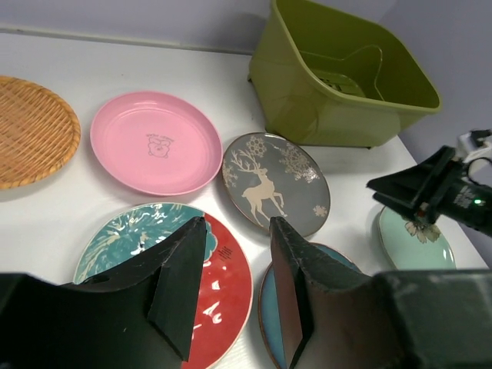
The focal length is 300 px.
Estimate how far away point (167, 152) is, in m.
0.48
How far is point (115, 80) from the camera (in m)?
0.51
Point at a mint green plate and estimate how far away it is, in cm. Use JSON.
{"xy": [412, 245], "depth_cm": 61.0}
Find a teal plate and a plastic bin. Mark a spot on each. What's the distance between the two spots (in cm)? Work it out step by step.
Teal plate: at (269, 318), depth ≈ 39.6 cm
Plastic bin: at (337, 82), depth ≈ 78.1 cm
Difference in the image plane ≈ 49.3 cm
Depth difference = 78.1 - 39.6 = 38.5 cm
Distance = sqrt(difference in the image plane^2 + depth difference^2) = sqrt(49.3^2 + 38.5^2) = 62.6 cm
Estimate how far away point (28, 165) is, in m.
0.37
